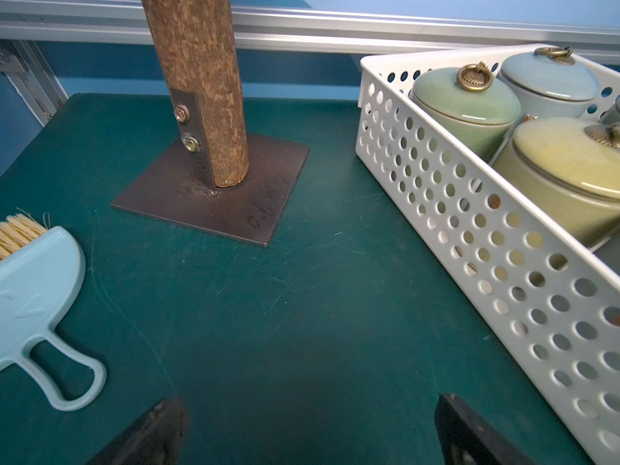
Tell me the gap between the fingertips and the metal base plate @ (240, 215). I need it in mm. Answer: 160mm.
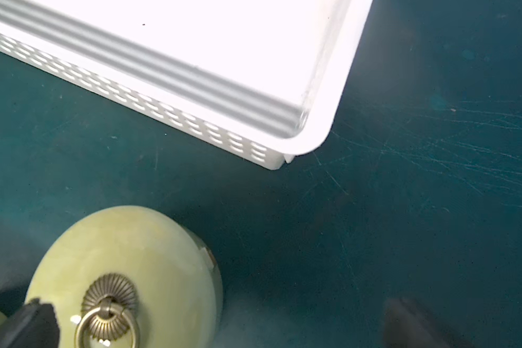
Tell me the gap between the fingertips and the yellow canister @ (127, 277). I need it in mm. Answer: 63mm.
